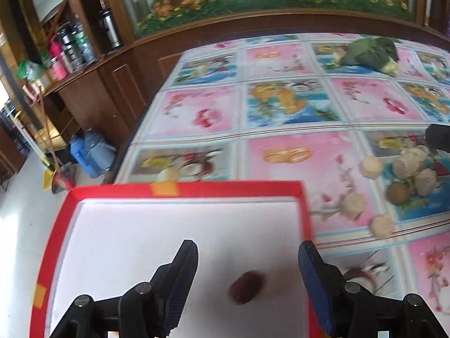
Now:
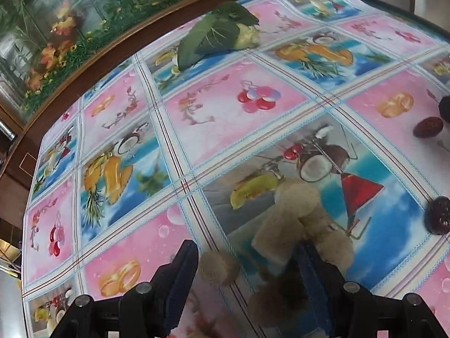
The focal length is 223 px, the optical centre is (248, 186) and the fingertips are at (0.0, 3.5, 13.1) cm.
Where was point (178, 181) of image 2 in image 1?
[347, 122]
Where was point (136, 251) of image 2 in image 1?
[309, 143]
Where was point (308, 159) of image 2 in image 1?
[419, 144]
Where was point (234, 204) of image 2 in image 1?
[381, 145]
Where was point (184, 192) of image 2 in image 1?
[351, 128]
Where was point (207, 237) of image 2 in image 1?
[366, 153]
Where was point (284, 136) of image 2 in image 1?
[409, 130]
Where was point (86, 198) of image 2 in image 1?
[255, 102]
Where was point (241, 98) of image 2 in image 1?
[385, 101]
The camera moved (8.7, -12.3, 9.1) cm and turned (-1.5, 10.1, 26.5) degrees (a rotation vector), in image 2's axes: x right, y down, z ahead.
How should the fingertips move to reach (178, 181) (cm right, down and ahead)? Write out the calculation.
Match in image 1: (347, 122)
Lens distortion: too large to triangulate
Depth ≈ 17.9 cm
Right of the camera ≈ -5.8 cm
Down from the camera ≈ -0.4 cm
Offset = (right, down, depth) - fingertips = (-5.8, -0.4, 17.9) - (0.0, 3.5, 13.1) = (-5.8, -3.9, 4.8) cm
Would the fingertips close on that exact spot? no
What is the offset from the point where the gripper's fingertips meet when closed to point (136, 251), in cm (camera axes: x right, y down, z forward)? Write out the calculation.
Match in image 1: (309, 143)
Lens distortion: too large to triangulate
Depth ≈ 15.7 cm
Right of the camera ≈ -9.0 cm
Down from the camera ≈ 5.2 cm
Offset = (right, down, depth) - fingertips = (-9.0, 5.2, 15.7) - (0.0, 3.5, 13.1) = (-9.0, 1.7, 2.6) cm
Would the fingertips close on that exact spot? no
